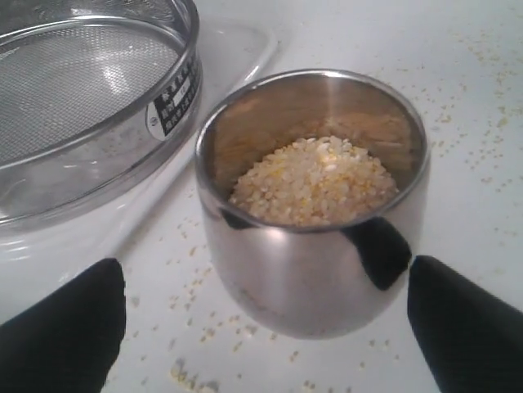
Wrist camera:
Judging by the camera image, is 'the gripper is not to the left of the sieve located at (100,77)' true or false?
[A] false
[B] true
B
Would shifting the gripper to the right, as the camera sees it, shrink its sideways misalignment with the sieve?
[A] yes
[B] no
B
